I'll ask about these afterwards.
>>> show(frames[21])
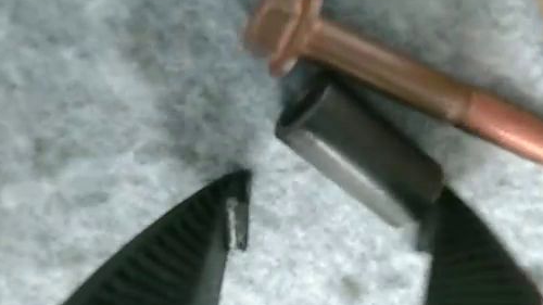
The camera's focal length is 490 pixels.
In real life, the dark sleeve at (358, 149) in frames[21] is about 4 cm long.
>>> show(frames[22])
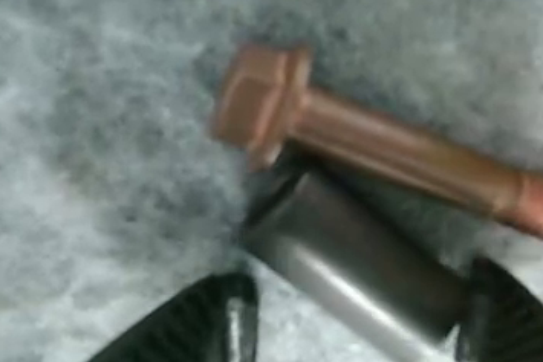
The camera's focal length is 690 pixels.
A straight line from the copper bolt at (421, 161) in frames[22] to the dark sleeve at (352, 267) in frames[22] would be 2 cm long.
